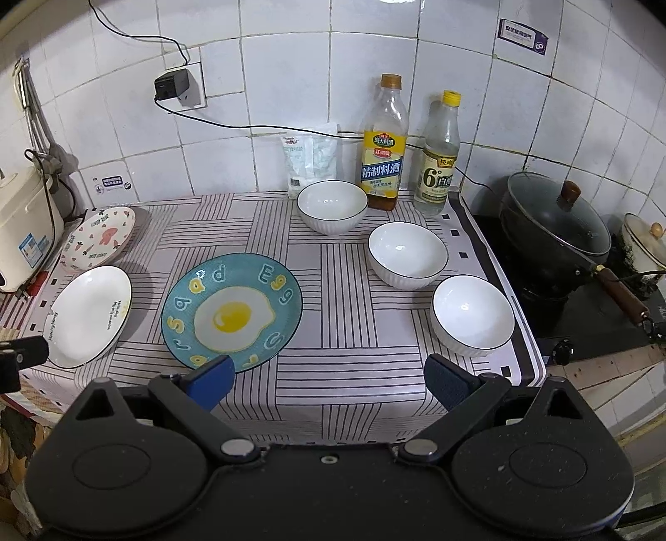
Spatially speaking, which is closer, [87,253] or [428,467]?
[428,467]

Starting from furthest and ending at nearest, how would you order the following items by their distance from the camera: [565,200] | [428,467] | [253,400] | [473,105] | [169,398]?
1. [473,105]
2. [565,200]
3. [253,400]
4. [169,398]
5. [428,467]

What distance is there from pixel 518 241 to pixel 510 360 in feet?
0.778

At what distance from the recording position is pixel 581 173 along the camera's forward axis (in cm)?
57.7

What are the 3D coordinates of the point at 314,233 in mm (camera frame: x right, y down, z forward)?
(-28, -96, 543)

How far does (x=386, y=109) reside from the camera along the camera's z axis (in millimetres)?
460

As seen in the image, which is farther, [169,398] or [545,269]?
[545,269]

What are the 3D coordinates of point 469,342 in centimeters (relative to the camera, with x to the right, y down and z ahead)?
(18.8, 7.4, 38.4)

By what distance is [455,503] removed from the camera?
1.60 inches

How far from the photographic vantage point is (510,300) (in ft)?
1.486

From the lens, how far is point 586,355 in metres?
0.487

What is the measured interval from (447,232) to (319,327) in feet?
1.044

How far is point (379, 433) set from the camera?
411 millimetres

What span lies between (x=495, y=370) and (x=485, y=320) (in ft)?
0.239

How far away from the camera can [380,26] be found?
381 millimetres

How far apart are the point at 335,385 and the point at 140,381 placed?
26.7cm

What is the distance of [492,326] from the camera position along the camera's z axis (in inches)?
15.07
